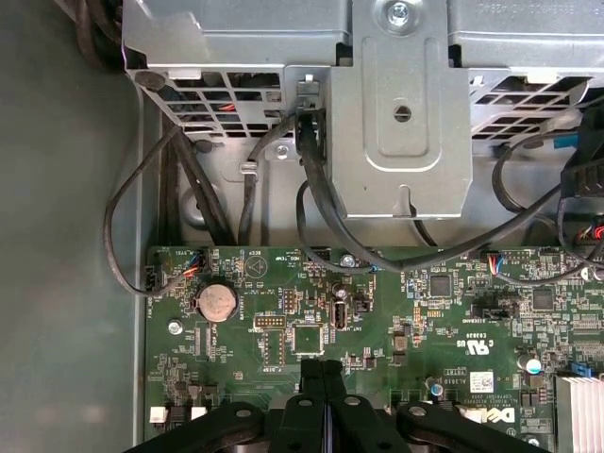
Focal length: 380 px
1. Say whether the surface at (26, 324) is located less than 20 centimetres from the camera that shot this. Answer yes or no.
yes
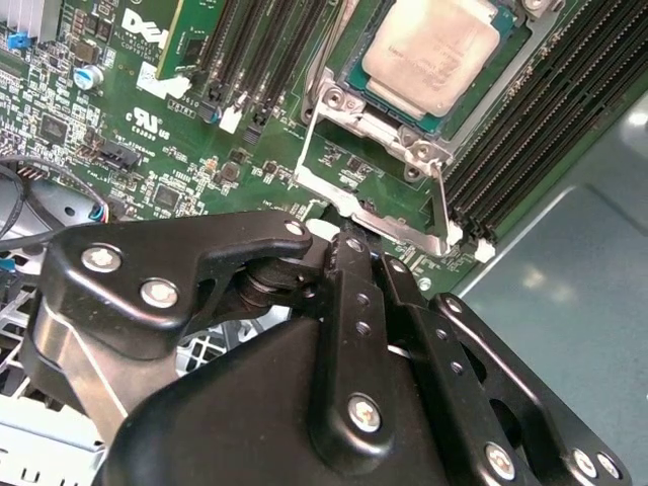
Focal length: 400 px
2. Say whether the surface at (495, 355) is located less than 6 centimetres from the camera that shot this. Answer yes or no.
no
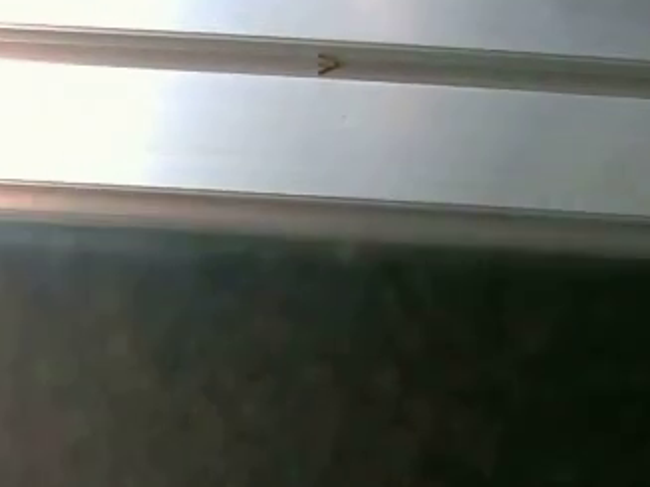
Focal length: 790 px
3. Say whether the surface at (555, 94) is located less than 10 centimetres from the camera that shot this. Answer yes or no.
no
